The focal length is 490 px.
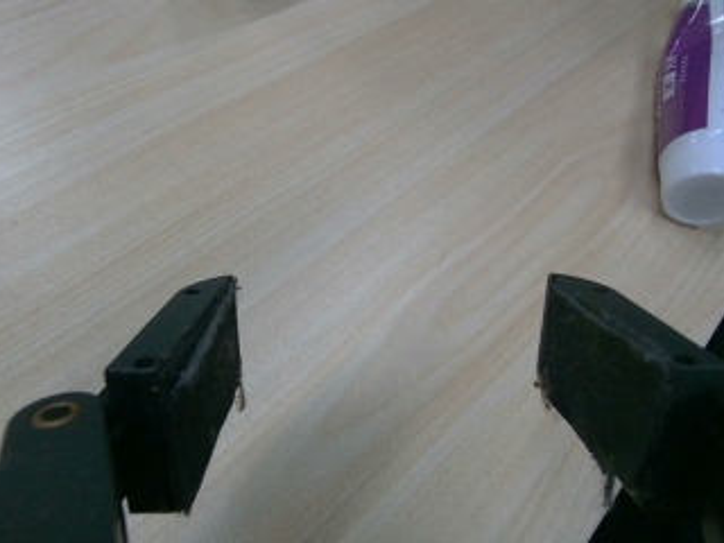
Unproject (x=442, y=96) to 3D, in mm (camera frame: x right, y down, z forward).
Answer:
(36, -80, 223)

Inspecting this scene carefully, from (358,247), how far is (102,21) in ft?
0.549

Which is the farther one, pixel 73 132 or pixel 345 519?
pixel 73 132

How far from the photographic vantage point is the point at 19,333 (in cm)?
13.7

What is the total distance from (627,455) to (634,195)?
159mm

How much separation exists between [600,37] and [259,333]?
0.252 meters

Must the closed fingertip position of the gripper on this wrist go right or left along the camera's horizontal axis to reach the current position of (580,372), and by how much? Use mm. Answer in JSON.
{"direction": "right", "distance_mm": 31}

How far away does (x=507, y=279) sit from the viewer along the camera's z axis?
0.560 feet

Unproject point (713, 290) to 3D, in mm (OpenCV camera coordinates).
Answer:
(128, 7, 180)

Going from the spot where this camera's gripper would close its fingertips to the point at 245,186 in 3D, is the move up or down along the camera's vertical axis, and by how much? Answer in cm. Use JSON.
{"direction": "up", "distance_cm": 3.8}

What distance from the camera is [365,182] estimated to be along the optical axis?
0.615 feet

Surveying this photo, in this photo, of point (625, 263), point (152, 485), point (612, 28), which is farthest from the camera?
point (612, 28)

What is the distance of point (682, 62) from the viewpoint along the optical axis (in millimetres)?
218

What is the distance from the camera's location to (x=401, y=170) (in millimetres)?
193

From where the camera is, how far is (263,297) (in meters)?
0.154

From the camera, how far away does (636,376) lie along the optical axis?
7.2cm

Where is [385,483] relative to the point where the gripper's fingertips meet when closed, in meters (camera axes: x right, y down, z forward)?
(-0.001, 0.048, 0.015)

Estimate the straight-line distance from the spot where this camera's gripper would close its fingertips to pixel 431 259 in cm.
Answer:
6.1

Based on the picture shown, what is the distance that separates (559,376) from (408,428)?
0.055 metres

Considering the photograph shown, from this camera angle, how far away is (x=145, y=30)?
222 millimetres

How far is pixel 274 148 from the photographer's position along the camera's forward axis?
7.51 inches

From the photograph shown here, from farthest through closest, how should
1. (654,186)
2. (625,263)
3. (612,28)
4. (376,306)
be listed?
(612,28), (654,186), (625,263), (376,306)

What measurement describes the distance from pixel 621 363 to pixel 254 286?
0.109 m

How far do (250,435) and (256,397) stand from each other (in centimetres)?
1.1

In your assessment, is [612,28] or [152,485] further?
[612,28]

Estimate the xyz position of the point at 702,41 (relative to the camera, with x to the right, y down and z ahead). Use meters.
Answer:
(0.149, -0.100, 0.216)

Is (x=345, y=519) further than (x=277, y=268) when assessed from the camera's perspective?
No
